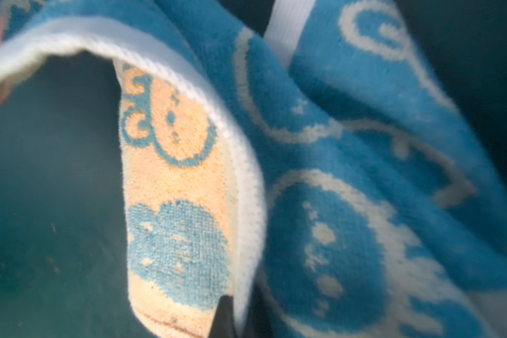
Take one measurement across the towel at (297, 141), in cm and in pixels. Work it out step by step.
Actual size ≈ 14.6 cm
Opposite edges: (143, 322), (402, 19)
Apparent size = sqrt((402 - 143)^2 + (322 - 19)^2) = 399 px
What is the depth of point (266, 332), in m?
0.07
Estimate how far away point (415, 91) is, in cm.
9.0
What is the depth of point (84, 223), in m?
0.17
